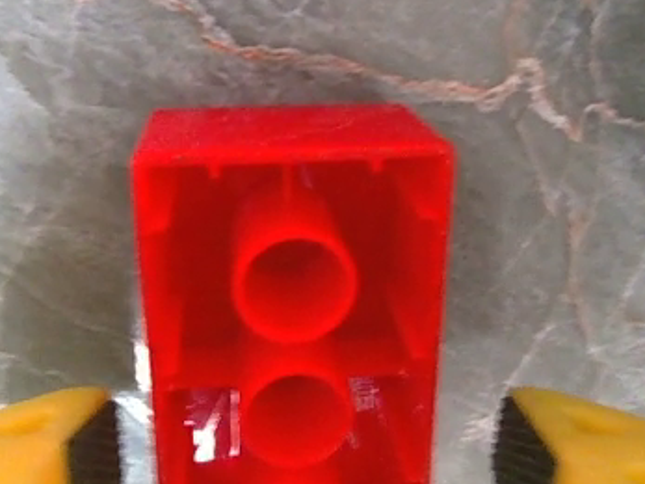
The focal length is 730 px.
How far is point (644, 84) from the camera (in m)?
0.098
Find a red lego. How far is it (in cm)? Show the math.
Position in the image: (294, 222)
Edge pixels: (149, 351), (437, 351)
Size in pixels = 437 - 149 = 288 px
Real size ~ 3.1 cm
Distance = focal length * real size / size in pixels = 730 * 3.1 / 288 = 7.9 cm
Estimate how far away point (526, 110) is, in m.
0.097
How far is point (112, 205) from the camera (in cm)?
9.4
